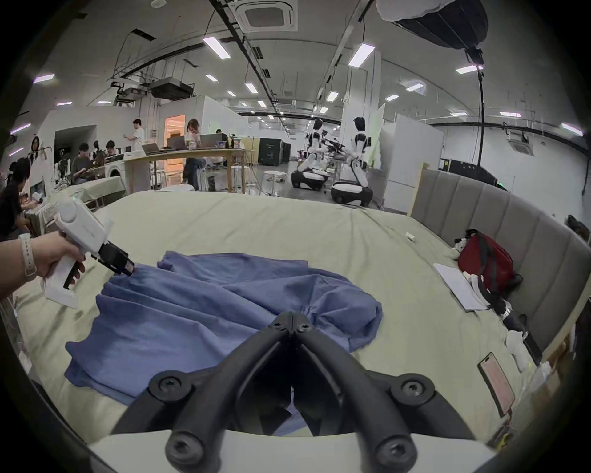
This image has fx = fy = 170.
Which object has the greater depth, the surface at (203, 167) or the surface at (316, 249)? surface at (203, 167)
Could you check if the surface at (256, 269) is closer to the camera than 0.73 m? yes
Is the camera closer to the surface at (236, 106) than to the surface at (231, 223)? no
